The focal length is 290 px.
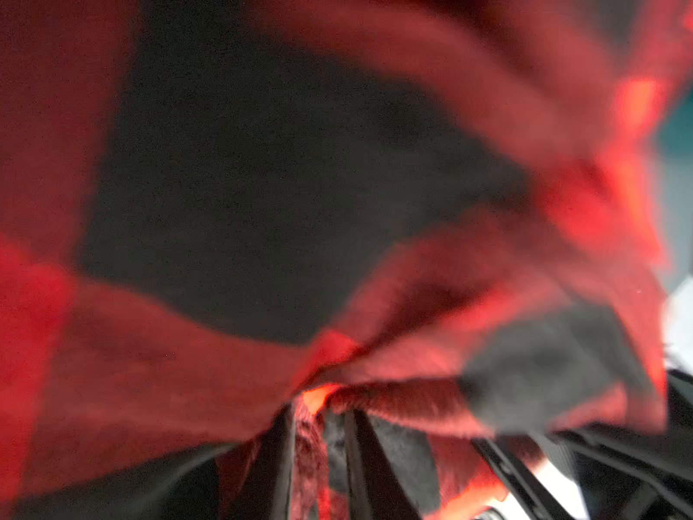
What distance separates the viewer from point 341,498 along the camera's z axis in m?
0.148

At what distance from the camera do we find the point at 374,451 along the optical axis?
0.074 m

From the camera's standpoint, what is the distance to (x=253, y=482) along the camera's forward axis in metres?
0.063

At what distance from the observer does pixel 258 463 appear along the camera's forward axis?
0.223ft

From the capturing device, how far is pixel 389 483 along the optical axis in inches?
2.58

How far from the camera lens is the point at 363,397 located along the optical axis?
0.337 feet
